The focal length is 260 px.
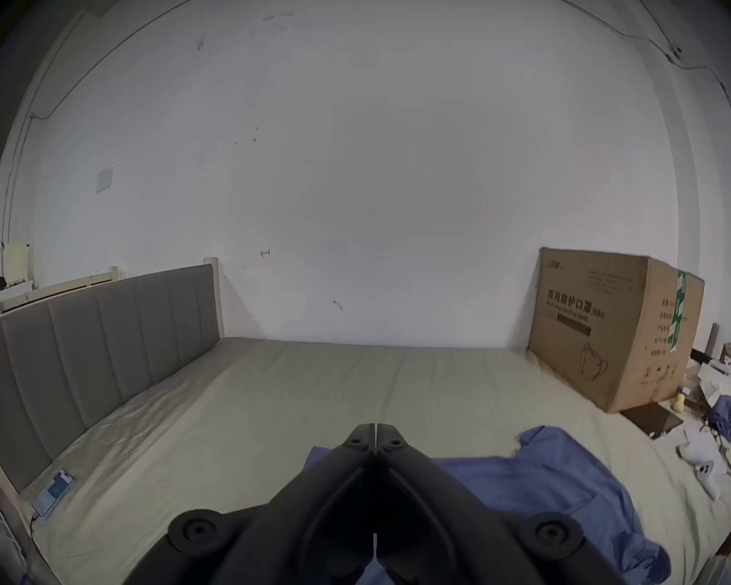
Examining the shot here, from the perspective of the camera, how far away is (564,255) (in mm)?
838

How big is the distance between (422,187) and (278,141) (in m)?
0.68

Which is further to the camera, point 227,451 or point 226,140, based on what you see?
point 226,140

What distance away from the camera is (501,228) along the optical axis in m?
1.01

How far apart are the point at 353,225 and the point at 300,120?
1.835 ft

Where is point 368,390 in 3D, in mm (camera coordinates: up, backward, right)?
(-287, -721, 7)

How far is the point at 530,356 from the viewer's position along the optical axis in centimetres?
97.1

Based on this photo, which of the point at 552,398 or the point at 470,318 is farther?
the point at 470,318

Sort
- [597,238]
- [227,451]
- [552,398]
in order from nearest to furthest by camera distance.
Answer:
[227,451]
[552,398]
[597,238]

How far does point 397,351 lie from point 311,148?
3.103 feet

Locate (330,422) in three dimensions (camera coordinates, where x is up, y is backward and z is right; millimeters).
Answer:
(-312, -564, -88)

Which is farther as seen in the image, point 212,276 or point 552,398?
point 212,276

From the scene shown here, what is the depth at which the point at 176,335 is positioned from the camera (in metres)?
0.79

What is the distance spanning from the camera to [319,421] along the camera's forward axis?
1.861ft

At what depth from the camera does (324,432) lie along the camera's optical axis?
526 mm

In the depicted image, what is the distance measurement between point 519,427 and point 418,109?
1.25 meters

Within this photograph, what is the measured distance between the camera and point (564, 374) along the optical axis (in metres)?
0.77

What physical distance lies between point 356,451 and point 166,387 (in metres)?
0.88

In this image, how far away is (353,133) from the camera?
0.98 meters

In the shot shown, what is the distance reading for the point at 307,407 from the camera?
61.9cm

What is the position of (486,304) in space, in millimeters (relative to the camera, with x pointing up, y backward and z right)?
(-47, -1074, 544)

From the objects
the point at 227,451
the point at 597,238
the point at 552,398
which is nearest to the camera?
the point at 227,451

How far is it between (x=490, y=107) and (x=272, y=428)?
4.873 ft
